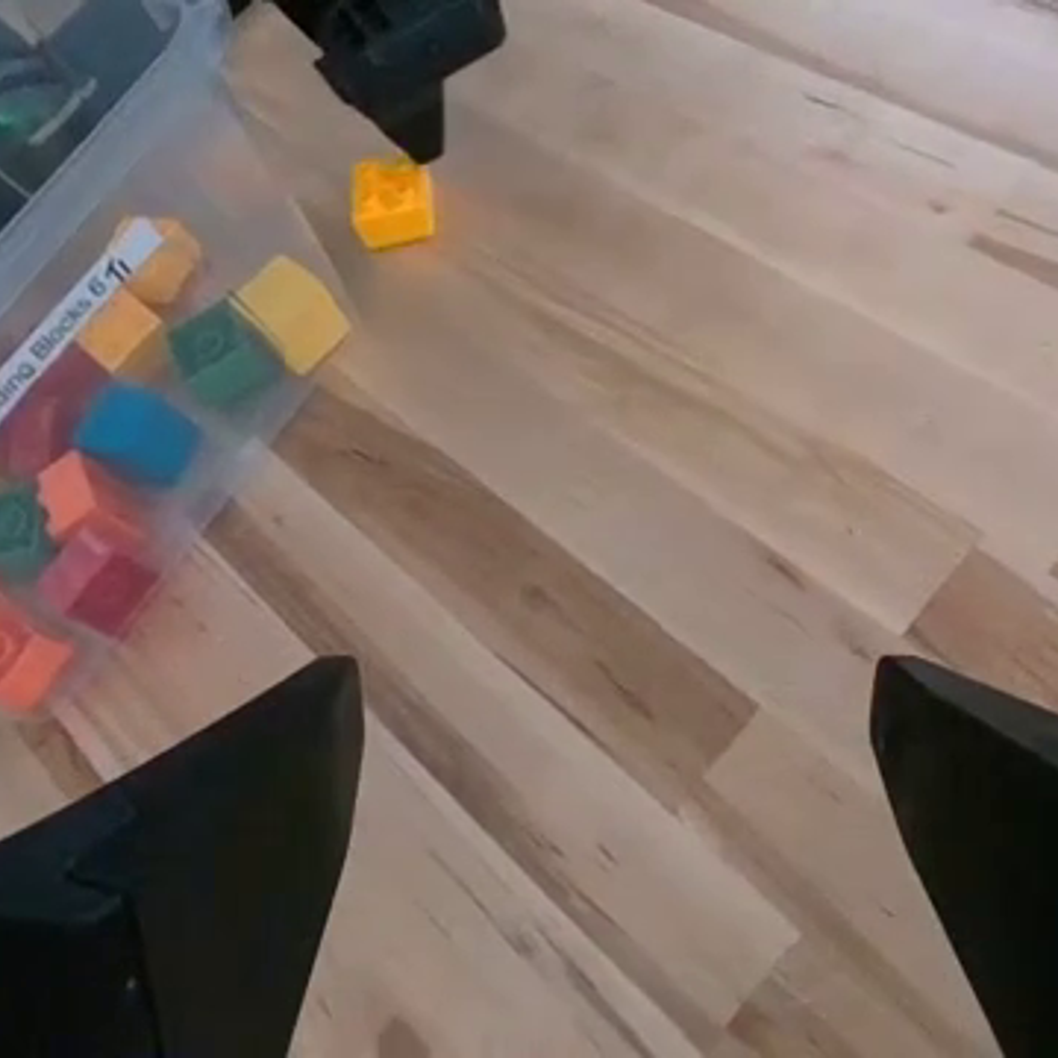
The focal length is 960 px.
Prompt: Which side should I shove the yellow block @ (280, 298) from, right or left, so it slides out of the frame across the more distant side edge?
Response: Left.

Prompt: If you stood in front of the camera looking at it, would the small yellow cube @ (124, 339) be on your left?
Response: No.

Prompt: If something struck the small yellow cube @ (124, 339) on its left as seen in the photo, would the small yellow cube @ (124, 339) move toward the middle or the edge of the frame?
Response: The middle.

